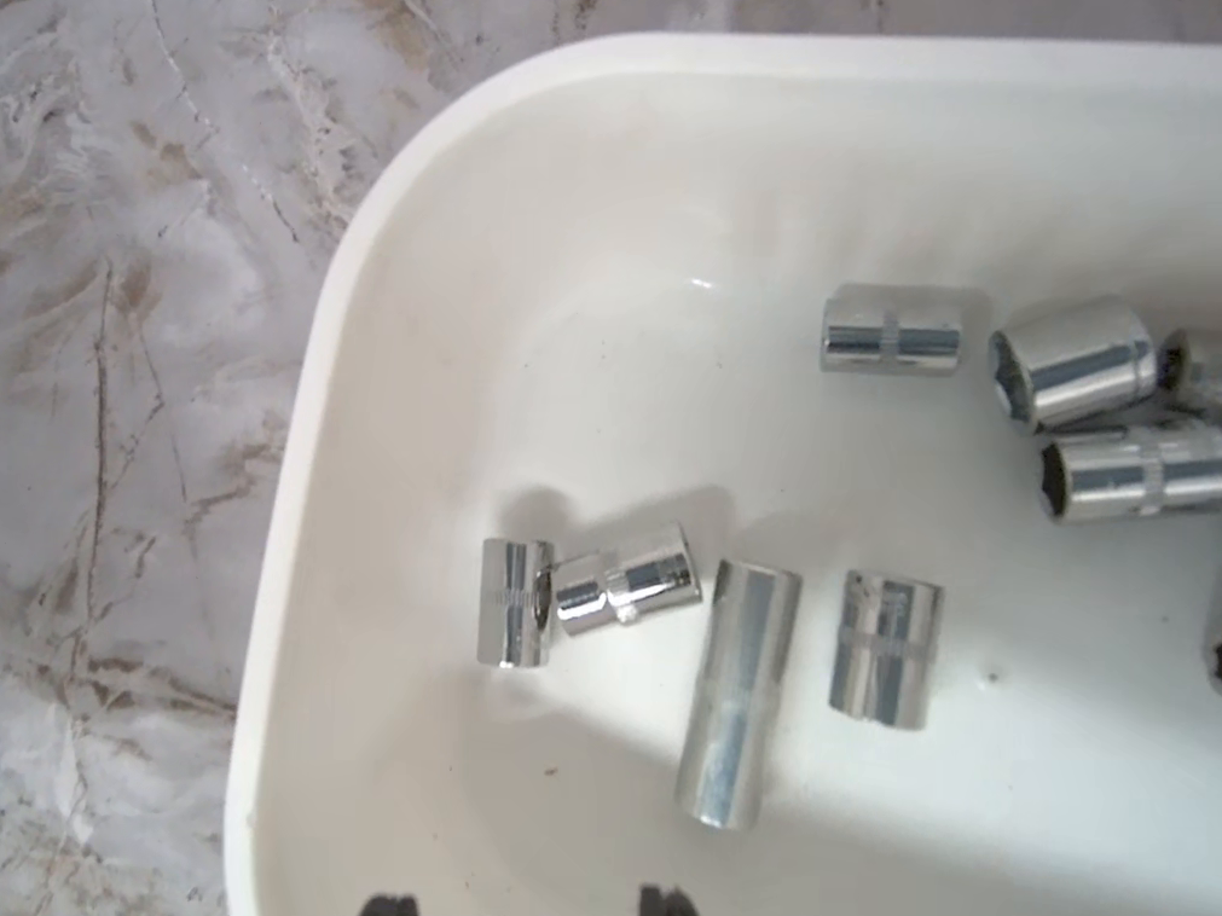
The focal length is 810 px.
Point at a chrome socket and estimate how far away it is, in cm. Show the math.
Location: (1076, 366)
Edges: (1058, 312), (1089, 417)
Size in the image = √((1089 − 1058)² + (417 − 312)²) = 109 px
Actual size ≈ 1.9 cm
Distance = focal length × actual size / size in the image = 810 × 1.9 / 109 = 14.1 cm
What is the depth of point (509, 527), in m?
0.188
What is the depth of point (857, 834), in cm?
16.4
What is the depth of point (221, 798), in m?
0.206
